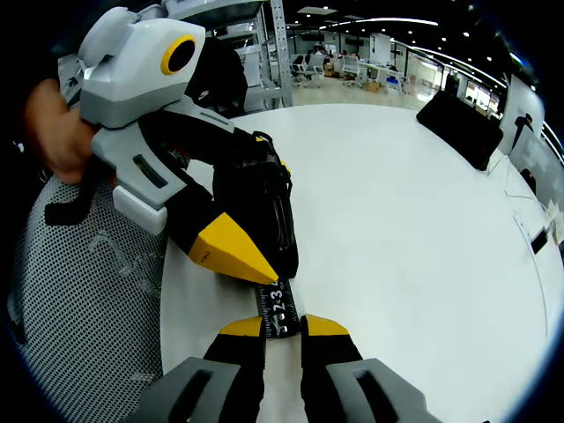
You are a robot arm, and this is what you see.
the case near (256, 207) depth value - 106 millimetres.
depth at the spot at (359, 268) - 143 millimetres.
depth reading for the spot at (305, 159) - 234 millimetres.
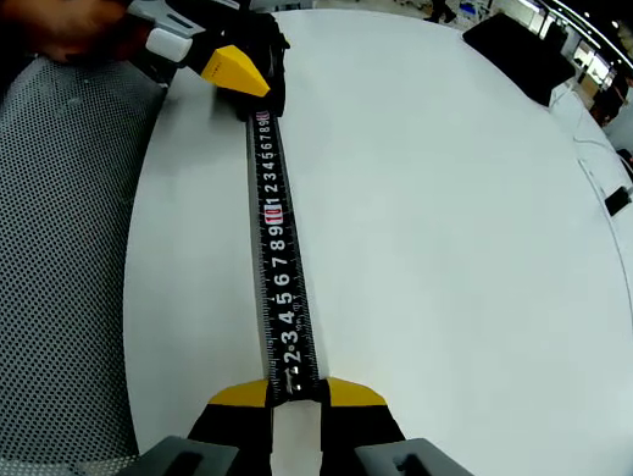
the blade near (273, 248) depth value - 133 millimetres.
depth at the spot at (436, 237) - 160 millimetres.
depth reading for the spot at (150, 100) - 229 millimetres.
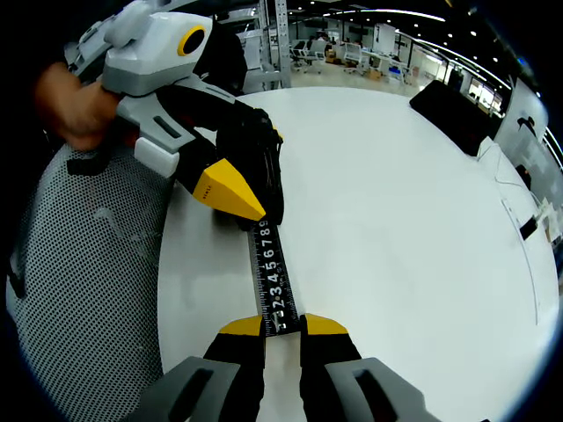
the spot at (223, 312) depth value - 130 millimetres.
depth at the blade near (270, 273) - 121 millimetres.
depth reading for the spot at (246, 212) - 125 millimetres.
